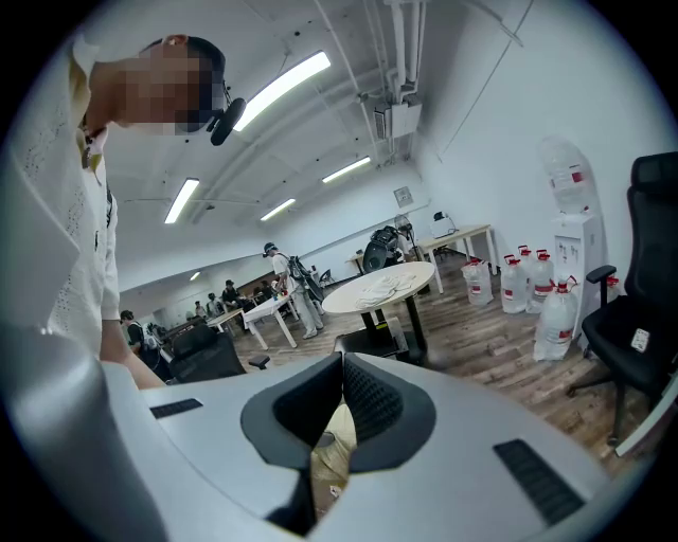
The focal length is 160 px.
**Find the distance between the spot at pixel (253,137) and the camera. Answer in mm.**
Its depth is about 2384 millimeters.

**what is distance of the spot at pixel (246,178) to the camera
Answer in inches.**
It's 137.7 inches away.

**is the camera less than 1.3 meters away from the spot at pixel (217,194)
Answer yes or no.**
no

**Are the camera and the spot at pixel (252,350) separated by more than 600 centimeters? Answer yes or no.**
no

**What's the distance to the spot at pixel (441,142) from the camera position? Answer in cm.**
I'd estimate 235.2 centimeters.

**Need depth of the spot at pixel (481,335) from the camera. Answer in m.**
The camera is 1.170 meters from the spot at pixel (481,335).

